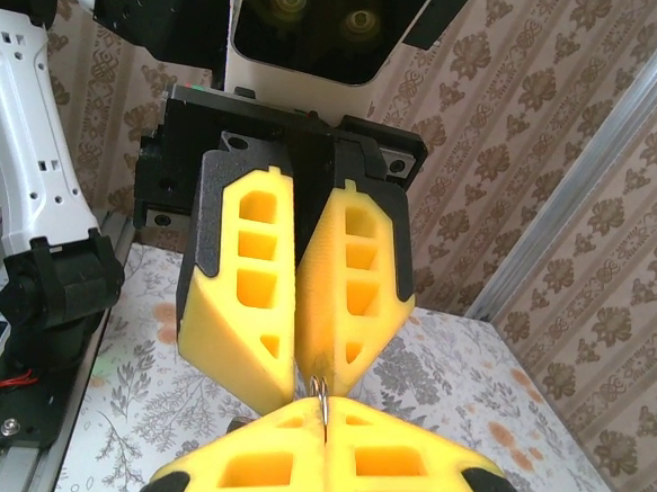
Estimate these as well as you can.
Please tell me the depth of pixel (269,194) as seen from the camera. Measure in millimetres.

123 millimetres

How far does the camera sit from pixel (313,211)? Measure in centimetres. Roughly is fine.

15 centimetres

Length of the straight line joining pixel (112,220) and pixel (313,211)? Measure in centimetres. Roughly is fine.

63 centimetres

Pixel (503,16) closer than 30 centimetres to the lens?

no

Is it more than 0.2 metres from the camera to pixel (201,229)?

no

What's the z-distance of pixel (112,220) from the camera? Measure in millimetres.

679 millimetres

